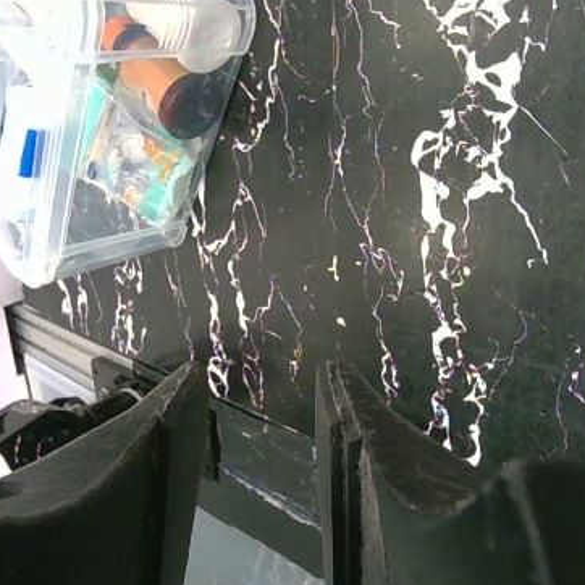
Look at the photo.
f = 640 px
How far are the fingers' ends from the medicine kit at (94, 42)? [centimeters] The distance from the fingertips to the medicine kit is 23 cm.
